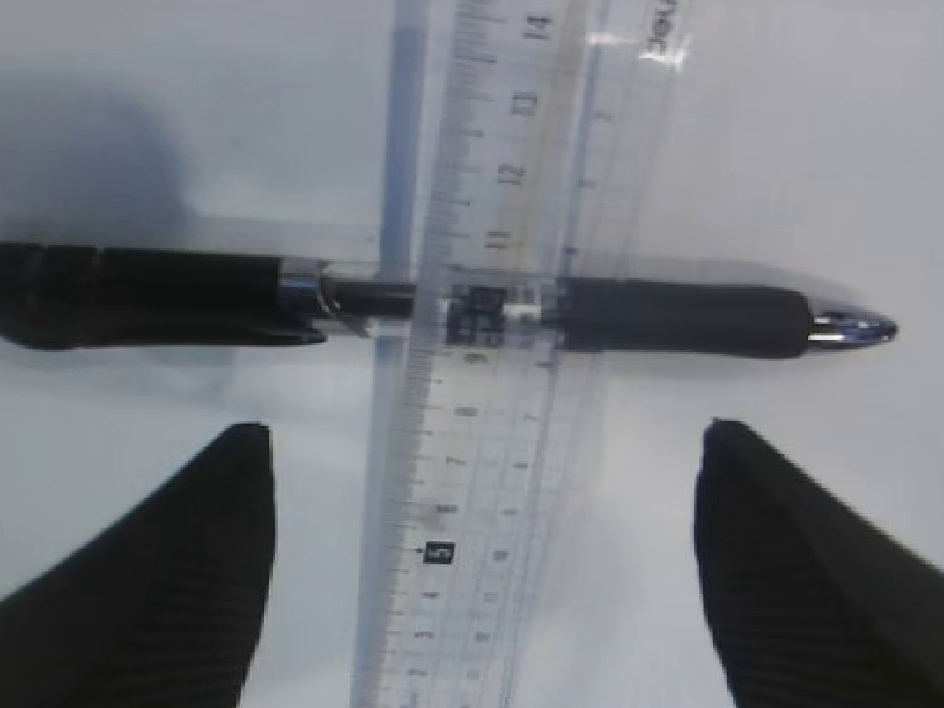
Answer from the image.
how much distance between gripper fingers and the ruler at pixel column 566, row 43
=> 6.3 centimetres
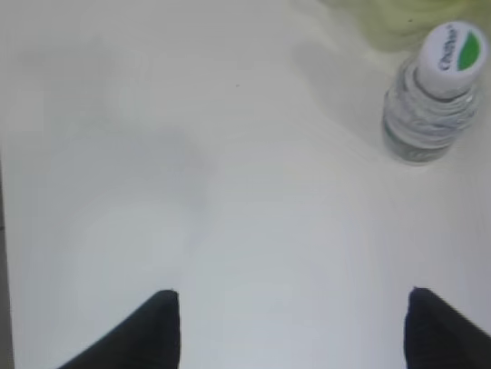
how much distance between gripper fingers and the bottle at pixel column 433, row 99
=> 18.3 centimetres
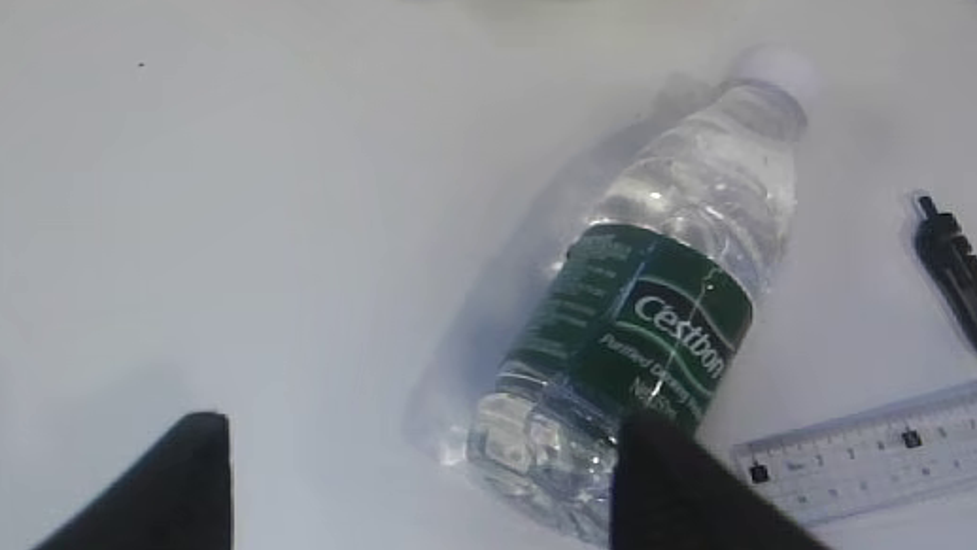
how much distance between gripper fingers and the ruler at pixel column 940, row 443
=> 25.9 centimetres
